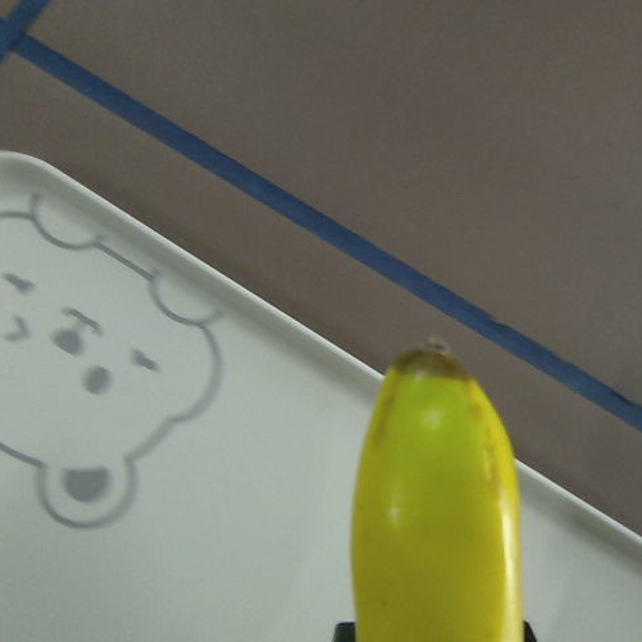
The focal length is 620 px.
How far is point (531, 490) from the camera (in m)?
0.255
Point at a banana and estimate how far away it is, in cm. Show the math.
Position in the image: (435, 534)
Edges: (355, 492), (518, 492)
Span in the image = 518 - 355 = 163 px
Real span ~ 4.0 cm
Depth = focal length * real span / span in the image = 620 * 4.0 / 163 = 15.2 cm
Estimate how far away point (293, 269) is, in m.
0.261
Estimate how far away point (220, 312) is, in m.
0.252
